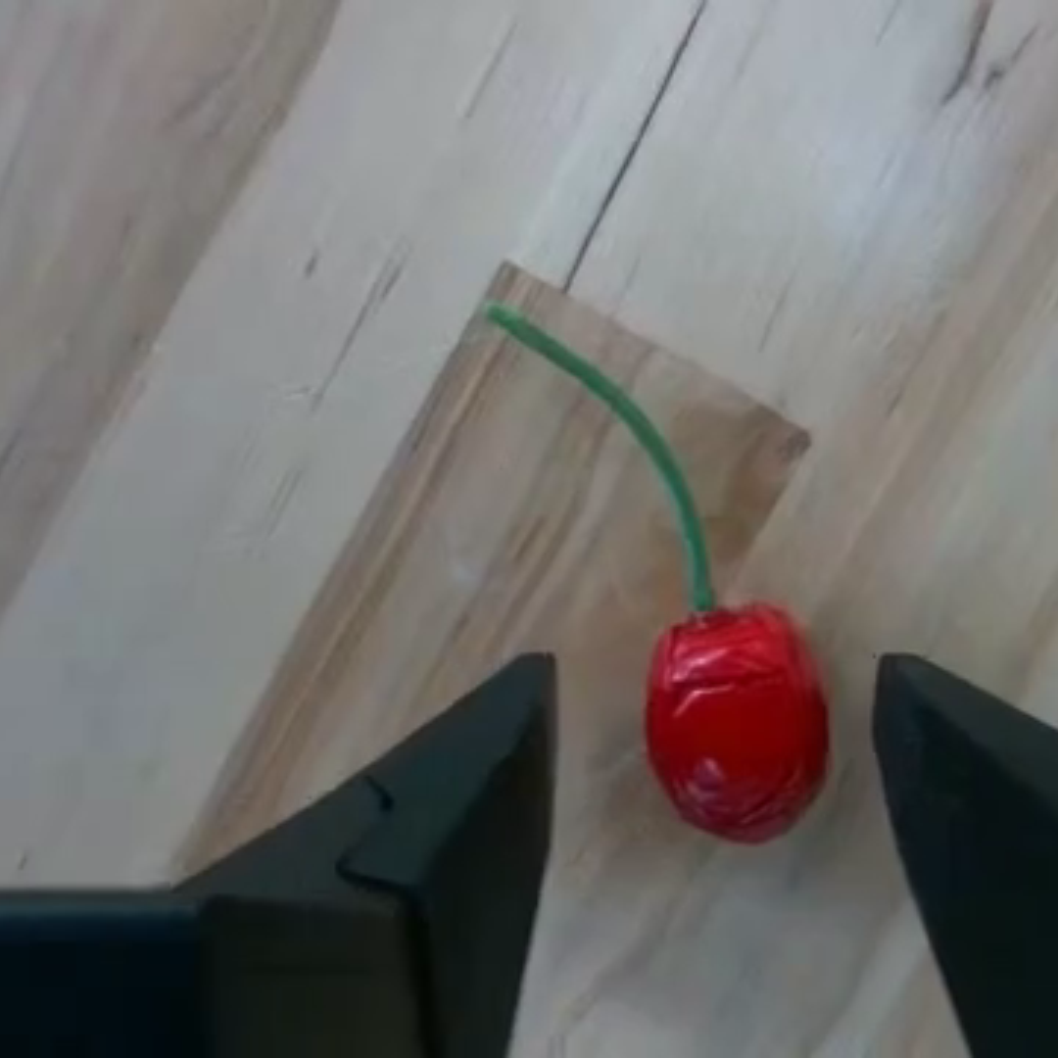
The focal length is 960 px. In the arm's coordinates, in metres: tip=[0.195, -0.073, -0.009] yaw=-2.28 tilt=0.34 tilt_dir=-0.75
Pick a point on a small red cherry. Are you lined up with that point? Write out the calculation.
Small red cherry: at (736, 721)
Where the gripper would land: (736, 704)
Gap right in the picture: about 0.000 m
Gap up in the picture: about -0.001 m
Picture right, in the arm's axes = (cos(yaw), sin(yaw)) = (cos(-2.28), sin(-2.28)) = (-0.651, -0.759)
Picture up, in the arm's axes = (-sin(yaw), cos(yaw)) = (0.759, -0.651)
Move = gap right * picture right + gap up * picture up = 0.000 * (-0.651, -0.759) + (-0.001) * (0.759, -0.651) = (-0.001, 0.001) m
New position = tip + move = (0.195, -0.073) + (-0.001, 0.001) = (0.194, -0.072) m
Distance to move = sqrt((-0.001)^2 + 0.001^2) = 0.001 m
Lined up (within 0.02 m)? 0.001 < 0.02, so yes
